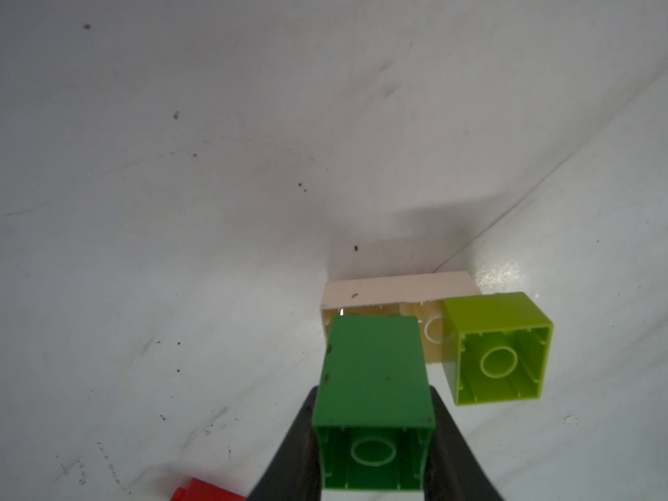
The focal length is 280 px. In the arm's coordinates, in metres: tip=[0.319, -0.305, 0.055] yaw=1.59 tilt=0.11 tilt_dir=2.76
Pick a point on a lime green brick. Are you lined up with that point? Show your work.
Lime green brick: pixel (497, 327)
Spot straight below the gripper: (375, 403)
Error right in the image ≈ 0.041 m
Error up in the image ≈ 0.022 m
Image right, in the arm's axes = (cos(yaw), sin(yaw)) = (cos(1.59), sin(1.59)) = (-0.019, 1.000)
Image up, in the arm's axes = (-sin(yaw), cos(yaw)) = (-1.000, -0.019)
Move = error right × image right + error up × image up = 0.041 × (-0.019, 1.000) + 0.022 × (-1.000, -0.019) = (-0.023, 0.041) m
Goal = tip + move = (0.319, -0.305) + (-0.023, 0.041) = (0.296, -0.264) m
Distance to move = √((-0.023)² + 0.041²) = 0.047 m
Lined up (within 0.02 m)? 0.047 ≥ 0.02, so no
